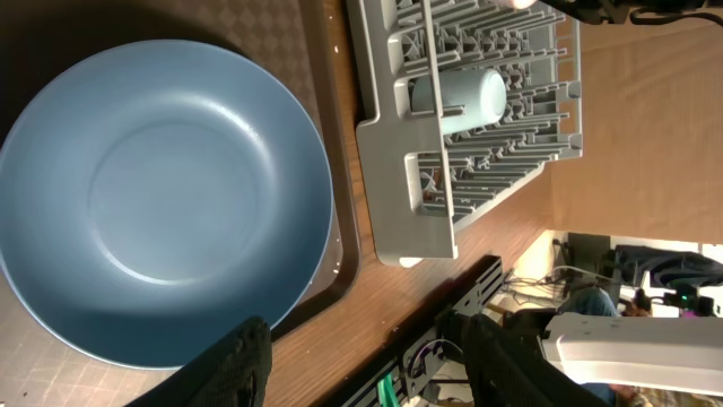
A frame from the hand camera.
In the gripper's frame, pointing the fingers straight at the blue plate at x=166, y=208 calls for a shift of 138 mm to the left and 43 mm down.
